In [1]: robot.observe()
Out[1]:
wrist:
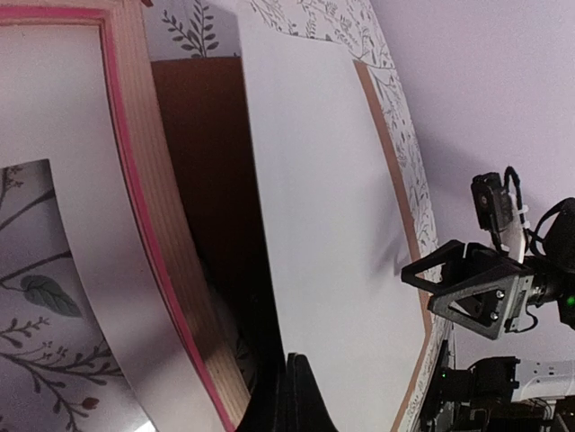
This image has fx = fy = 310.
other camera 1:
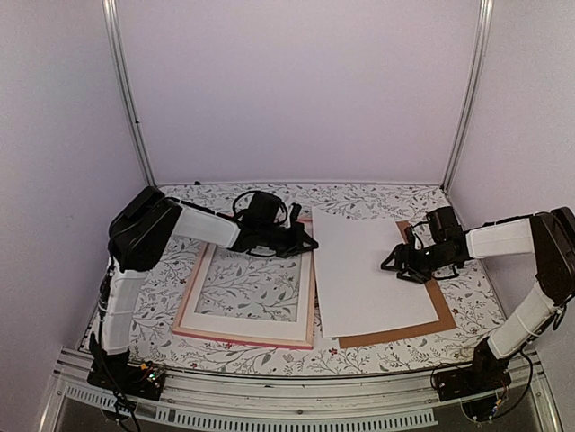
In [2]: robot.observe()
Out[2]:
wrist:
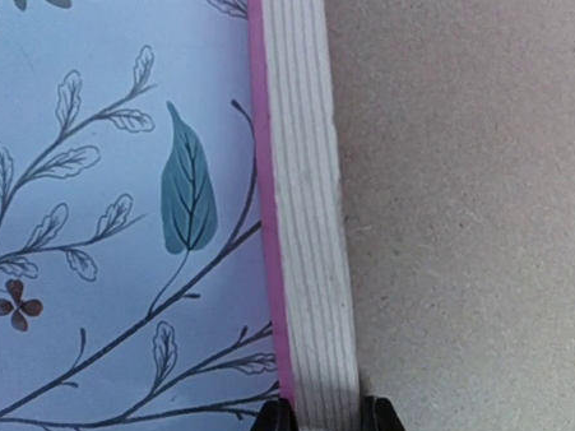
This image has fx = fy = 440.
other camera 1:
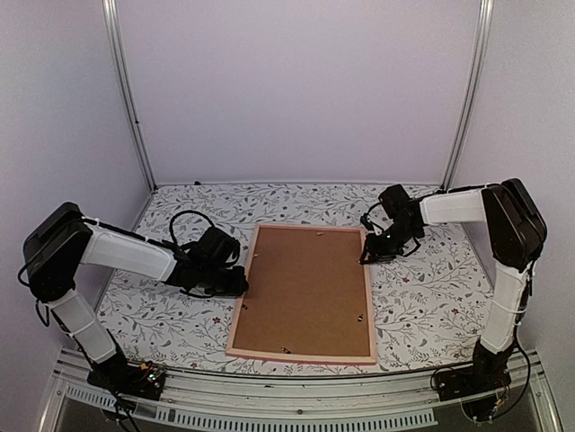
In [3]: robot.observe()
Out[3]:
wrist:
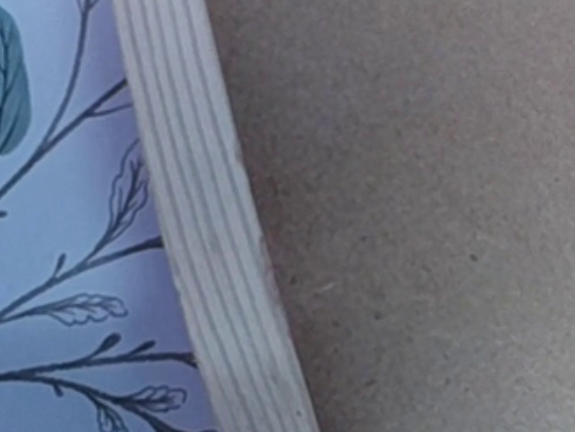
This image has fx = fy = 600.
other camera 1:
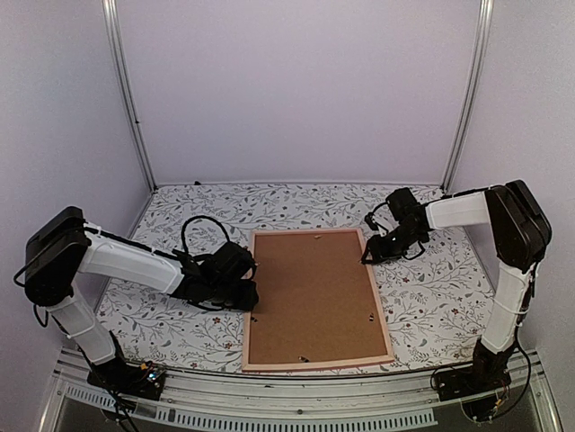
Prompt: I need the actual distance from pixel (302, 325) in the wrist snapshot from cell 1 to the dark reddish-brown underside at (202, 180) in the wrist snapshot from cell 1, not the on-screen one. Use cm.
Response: ~9.9 cm

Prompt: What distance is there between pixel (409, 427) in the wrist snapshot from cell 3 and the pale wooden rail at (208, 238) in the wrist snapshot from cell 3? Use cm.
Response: ~4.6 cm

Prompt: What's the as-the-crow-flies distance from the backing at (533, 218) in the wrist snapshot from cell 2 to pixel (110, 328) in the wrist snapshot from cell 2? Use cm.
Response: ~11.2 cm

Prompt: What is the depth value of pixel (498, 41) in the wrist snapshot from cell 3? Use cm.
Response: ~10.2 cm

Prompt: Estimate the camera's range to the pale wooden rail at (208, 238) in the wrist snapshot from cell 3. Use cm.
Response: ~8.9 cm

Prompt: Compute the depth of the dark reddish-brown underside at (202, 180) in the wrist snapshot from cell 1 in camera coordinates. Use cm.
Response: ~13.0 cm

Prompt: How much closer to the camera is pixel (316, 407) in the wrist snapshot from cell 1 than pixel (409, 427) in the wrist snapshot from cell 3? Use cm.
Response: 3.1 cm

